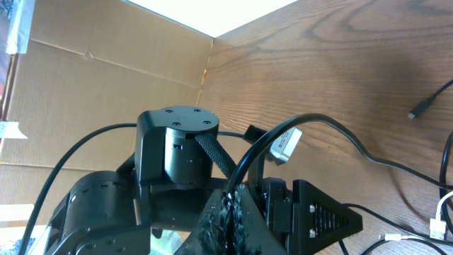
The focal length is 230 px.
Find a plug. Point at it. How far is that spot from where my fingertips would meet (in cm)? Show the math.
Where the fingertips would meet: at (223, 210), depth: about 9.5 cm
Plug: at (437, 225), depth: about 27.2 cm
Forward = object depth - fingertip depth = 27.2 - 9.5 = 17.7 cm
Right of the fingertips: about 25.4 cm
Down from the fingertips: about 8.3 cm
Distance = sqrt(forward^2 + right^2 + down^2) = sqrt(17.7^2 + 25.4^2 + 8.3^2) = 32.1 cm
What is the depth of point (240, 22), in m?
0.760
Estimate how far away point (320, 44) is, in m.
0.475
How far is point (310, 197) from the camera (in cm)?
20.3
